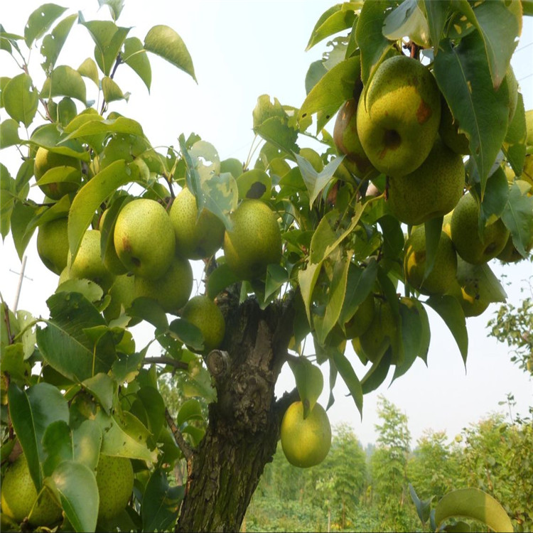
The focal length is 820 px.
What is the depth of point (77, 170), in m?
0.855
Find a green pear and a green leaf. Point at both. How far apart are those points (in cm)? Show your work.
Green pear: pixel (399, 115), depth ≈ 64.5 cm
Green leaf: pixel (474, 99), depth ≈ 63.4 cm
Offset across the image ≈ 5.7 cm
Depth offset = 64.5 − 63.4 = 1.1 cm
Distance = √(offset across the image² + depth offset²) = √(5.7² + 1.1²) = 5.8 cm
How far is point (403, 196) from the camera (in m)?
0.712
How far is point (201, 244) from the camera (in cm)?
84.5
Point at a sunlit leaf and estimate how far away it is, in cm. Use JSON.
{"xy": [307, 382], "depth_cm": 87.6}
